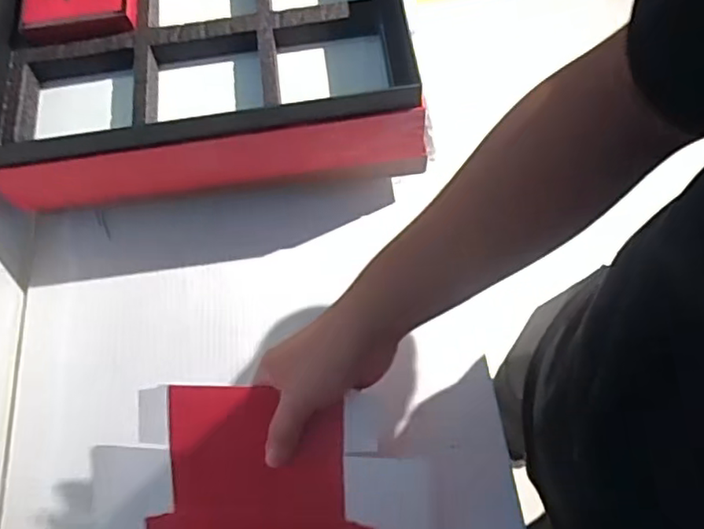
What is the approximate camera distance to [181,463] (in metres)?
0.420

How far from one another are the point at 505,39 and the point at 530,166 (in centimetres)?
195.4

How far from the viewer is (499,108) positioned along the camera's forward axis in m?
2.275

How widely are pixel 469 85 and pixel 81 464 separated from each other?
1.996 metres

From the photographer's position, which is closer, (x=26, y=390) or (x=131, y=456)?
(x=131, y=456)

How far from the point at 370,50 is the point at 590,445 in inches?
14.94

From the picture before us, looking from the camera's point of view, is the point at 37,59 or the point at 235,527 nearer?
the point at 235,527

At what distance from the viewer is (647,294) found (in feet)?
1.303

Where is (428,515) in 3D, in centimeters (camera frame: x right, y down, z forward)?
(5.7, 18.4, 45.7)

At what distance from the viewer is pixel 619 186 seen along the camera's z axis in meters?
0.353

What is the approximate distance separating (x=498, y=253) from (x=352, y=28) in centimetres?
28.8

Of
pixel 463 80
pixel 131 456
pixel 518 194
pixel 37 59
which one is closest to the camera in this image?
pixel 518 194

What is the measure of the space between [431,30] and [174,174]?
1.709 metres

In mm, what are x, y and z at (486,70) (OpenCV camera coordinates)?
(488, -704, 2180)

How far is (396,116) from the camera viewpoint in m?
0.468

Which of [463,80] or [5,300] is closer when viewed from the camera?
[5,300]

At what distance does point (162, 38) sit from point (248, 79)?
0.082 meters

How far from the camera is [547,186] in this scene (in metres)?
0.349

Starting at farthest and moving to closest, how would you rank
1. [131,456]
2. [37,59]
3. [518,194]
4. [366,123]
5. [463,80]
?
[463,80]
[37,59]
[366,123]
[131,456]
[518,194]

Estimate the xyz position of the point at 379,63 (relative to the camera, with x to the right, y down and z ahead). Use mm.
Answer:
(26, -190, 567)

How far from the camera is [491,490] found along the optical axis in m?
0.483

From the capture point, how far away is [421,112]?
467 millimetres

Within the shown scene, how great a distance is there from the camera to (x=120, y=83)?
0.545m
